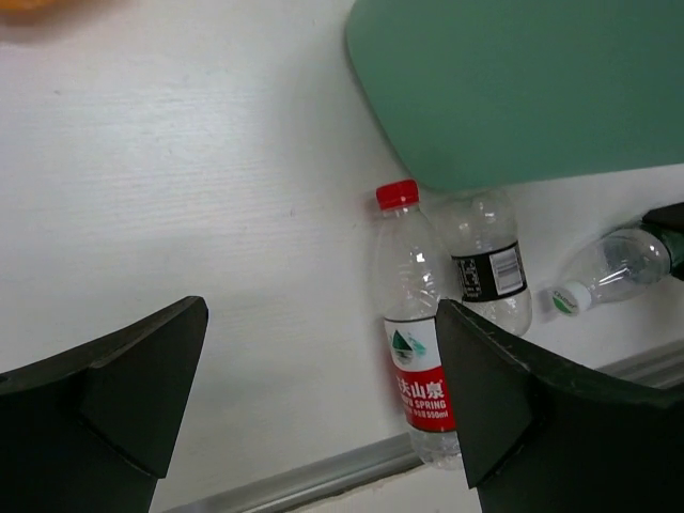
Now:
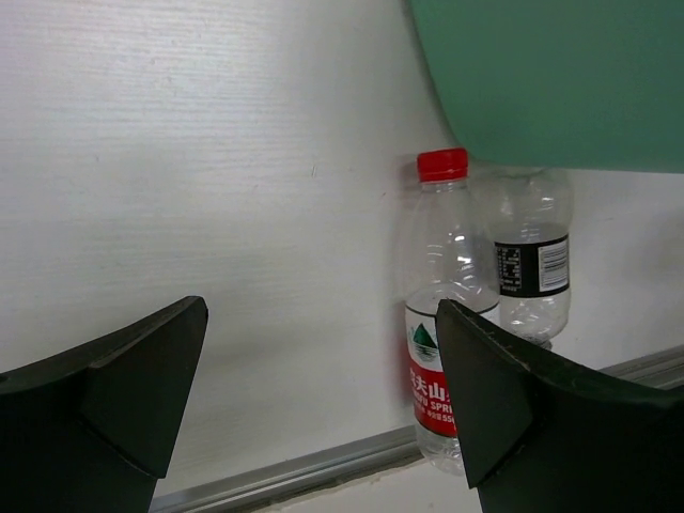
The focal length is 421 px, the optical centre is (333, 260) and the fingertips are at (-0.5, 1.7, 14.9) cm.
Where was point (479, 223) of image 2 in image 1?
[435, 241]
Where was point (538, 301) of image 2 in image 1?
[499, 304]
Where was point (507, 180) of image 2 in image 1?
[456, 203]
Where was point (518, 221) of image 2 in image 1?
[471, 236]
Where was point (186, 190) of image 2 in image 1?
[188, 236]
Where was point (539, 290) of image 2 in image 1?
[497, 293]
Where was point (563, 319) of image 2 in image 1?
[526, 317]
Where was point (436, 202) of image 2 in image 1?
[398, 227]
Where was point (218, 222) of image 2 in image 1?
[216, 260]
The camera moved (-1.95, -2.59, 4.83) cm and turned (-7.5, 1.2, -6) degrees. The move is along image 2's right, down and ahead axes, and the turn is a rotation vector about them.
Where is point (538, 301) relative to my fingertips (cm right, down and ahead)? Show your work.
Match in image 1: (499, 304)
Lens distortion: small
Corrected for the turn = (499, 304) rotated by (7.5, -1.2, 6) degrees = (485, 265)
Shift in x = 485 - 538 = -53 px
Pixels from centre = 485 - 333 = 152 px
Depth = (focal length * move right - pixels from centre * move ahead) / shift = (421 * (-1.95) - 152 * 4.83) / (-53) = (-820.95 - 734.16) / (-53) = -1555.11 / (-53) = 29.3 cm
Right of the camera = (x - centre x) * depth / focal length = (538 - 333) * 29.3 / 421 = 14.3 cm
Down from the camera = (y - centre y) * depth / focal length = (301 - 260) * 29.3 / 421 = 2.9 cm
Offset = (right, down, depth) - fingertips = (14.3, 2.9, 29.3) - (-0.5, 1.7, 14.9) = (14.8, 1.2, 14.4) cm
Is that point where the fingertips would close? no
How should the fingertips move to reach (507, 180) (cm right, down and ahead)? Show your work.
Match in image 1: (456, 203)
Lens distortion: small
Corrected for the turn = (456, 203) rotated by (7.5, -1.2, 6) degrees = (458, 159)
Shift in x = 458 - 507 = -49 px
Pixels from centre = 458 - 333 = 125 px
Depth = (focal length * move right - pixels from centre * move ahead) / shift = (421 * (-1.95) - 125 * 4.83) / (-49) = (-820.95 - 603.75) / (-49) = -1424.7 / (-49) = 29.1 cm
Right of the camera = (x - centre x) * depth / focal length = (507 - 333) * 29.1 / 421 = 12.0 cm
Down from the camera = (y - centre y) * depth / focal length = (180 - 260) * 29.1 / 421 = -5.5 cm
Offset = (right, down, depth) - fingertips = (12.0, -5.5, 29.1) - (-0.5, 1.7, 14.9) = (12.5, -7.2, 14.2) cm
Is that point where the fingertips would close? no
